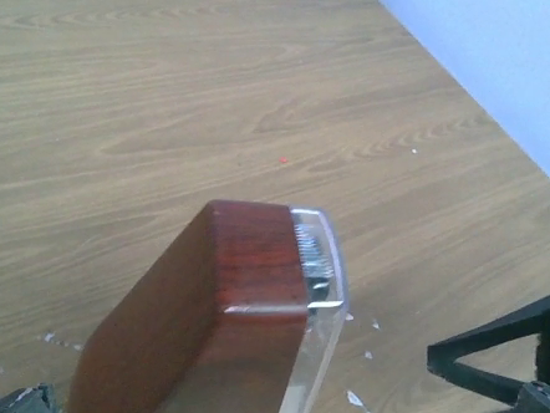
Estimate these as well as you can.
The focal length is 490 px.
1. camera to the metronome at pixel (207, 367) distance pls
Looks like 5.2 inches.
2. Using depth, how far is the point at (356, 76) from the metronome at pixel (207, 367)?
roughly 19.0 inches
3. Range to the point at (316, 122)?
19.2 inches or so.
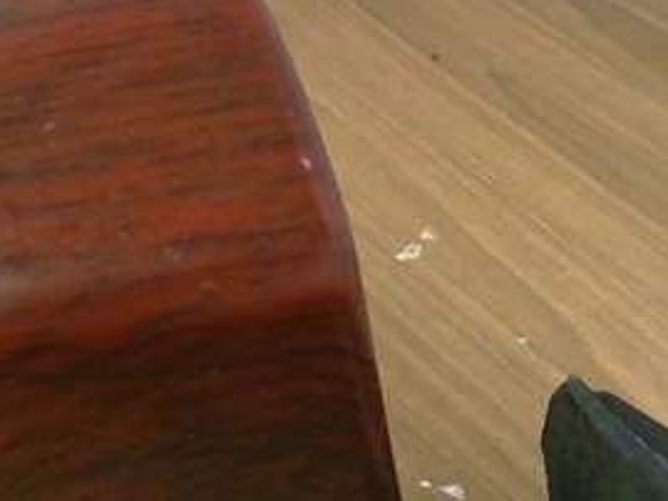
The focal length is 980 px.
4. camera to the point at (478, 271) distance pls
Looks like 12.4 inches.
5. Using depth, how far is the metronome at pixel (145, 313) from the point at (492, 318)?
roughly 9.8 inches
6. Range to the metronome at pixel (145, 313)?
2.4 inches or so.
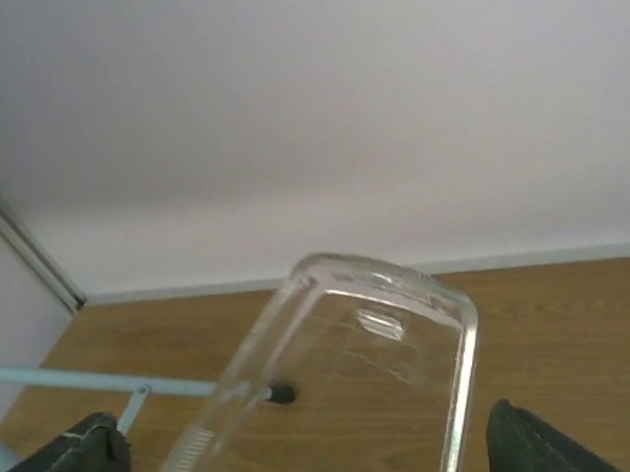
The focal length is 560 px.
7. camera to the point at (158, 216) distance pls
Looks like 28.6 inches.
8. Using depth, how far is the point at (44, 235) from the point at (179, 314)?
roughly 10.1 inches
9. Range to the point at (585, 377)?
18.2 inches or so.
